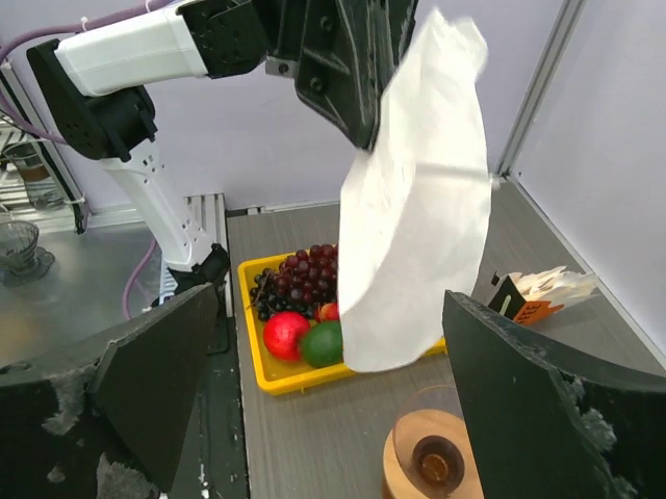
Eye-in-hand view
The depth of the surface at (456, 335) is 5.2 in.
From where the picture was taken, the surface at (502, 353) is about 3.8 in away.
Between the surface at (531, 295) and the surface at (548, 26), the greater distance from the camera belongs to the surface at (548, 26).
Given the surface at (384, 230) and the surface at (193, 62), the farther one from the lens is the surface at (193, 62).
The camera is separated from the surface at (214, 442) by 22.9 in.
